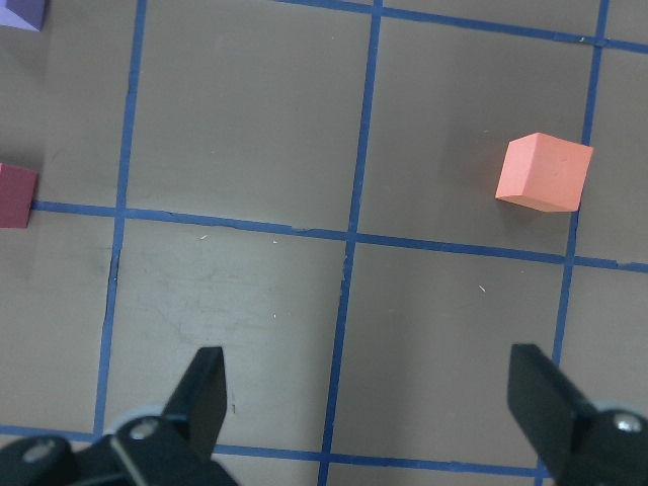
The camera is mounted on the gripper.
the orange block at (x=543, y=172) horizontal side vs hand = right
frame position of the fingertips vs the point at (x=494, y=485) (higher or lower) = higher
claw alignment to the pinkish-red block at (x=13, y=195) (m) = left: 0.322, up: 0.021
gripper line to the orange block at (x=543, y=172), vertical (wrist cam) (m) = up: 0.043
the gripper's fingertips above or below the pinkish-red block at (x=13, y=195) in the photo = below
